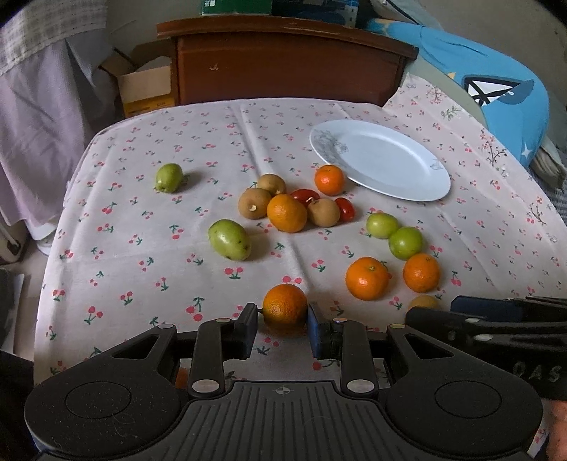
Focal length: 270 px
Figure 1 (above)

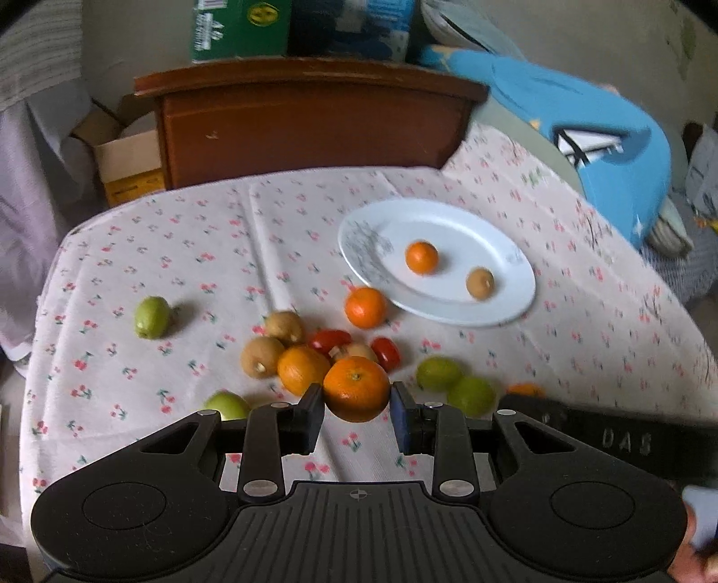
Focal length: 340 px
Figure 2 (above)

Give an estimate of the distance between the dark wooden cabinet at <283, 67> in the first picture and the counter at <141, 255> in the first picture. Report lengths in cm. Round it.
40 cm
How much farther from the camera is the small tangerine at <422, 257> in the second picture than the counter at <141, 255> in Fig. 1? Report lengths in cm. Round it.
10 cm
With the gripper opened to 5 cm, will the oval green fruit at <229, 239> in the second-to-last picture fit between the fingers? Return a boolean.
True
